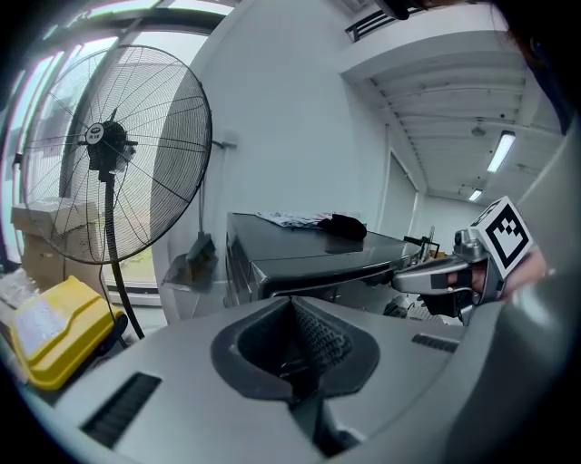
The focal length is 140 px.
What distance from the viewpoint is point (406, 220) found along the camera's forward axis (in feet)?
11.238

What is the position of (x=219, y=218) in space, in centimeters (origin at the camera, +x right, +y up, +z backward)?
(-40.0, 6.0, -74.4)

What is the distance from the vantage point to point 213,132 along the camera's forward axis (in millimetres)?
612

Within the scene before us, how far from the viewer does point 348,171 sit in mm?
1302

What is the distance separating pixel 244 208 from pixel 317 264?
2.467 ft

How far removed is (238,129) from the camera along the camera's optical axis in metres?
0.677

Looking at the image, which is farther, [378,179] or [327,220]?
[378,179]

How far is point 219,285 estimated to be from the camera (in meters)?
0.605

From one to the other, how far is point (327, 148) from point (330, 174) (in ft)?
0.774

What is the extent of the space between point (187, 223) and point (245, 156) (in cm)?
50.5

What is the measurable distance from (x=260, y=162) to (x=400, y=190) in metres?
3.384

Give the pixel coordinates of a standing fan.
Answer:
(109,145)

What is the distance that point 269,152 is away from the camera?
82.0 cm

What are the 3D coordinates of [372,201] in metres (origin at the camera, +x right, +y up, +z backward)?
(1.195, 0.394, -1.758)

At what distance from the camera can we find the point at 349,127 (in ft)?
3.873

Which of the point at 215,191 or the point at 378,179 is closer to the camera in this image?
the point at 215,191

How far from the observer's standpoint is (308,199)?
1.084 m
